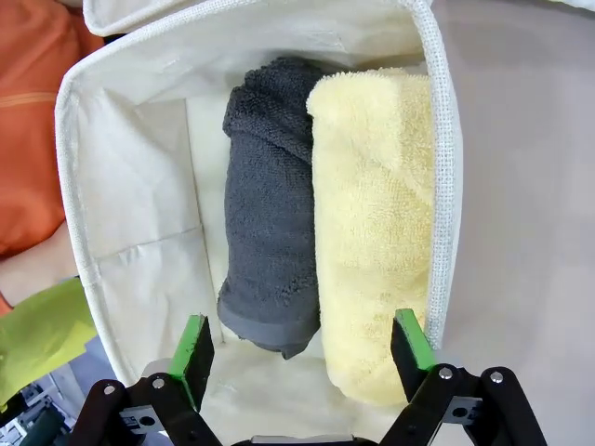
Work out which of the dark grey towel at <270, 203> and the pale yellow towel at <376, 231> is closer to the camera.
The pale yellow towel, I think.
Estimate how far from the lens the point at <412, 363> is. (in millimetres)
It's about 106mm away.
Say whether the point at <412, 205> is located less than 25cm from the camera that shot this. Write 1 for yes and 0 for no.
1
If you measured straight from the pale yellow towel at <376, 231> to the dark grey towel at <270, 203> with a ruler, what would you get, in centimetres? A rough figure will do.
I get 7cm.
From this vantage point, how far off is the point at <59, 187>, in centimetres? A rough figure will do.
About 39cm from the camera.
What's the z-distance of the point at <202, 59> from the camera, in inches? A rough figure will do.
The camera is 7in from the point at <202, 59>.
